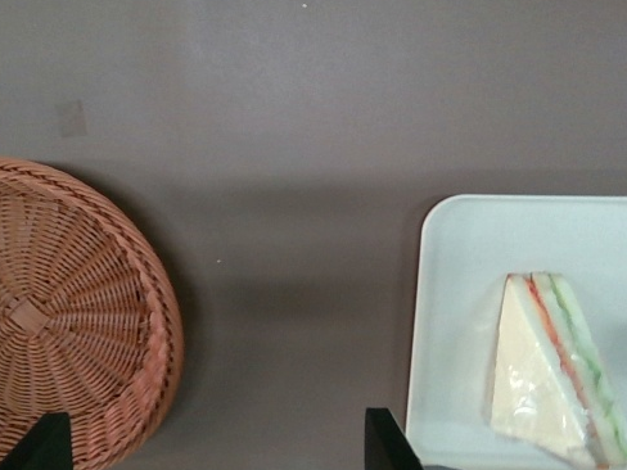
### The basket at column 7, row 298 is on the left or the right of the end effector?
The basket at column 7, row 298? left.

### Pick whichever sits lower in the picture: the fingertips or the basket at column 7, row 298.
In the picture, the fingertips appear lower than the basket at column 7, row 298.

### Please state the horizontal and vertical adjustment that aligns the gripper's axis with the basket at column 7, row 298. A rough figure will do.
You'd move 214 mm to the left and 56 mm down.

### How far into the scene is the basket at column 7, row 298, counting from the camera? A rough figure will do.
That's 461 mm.

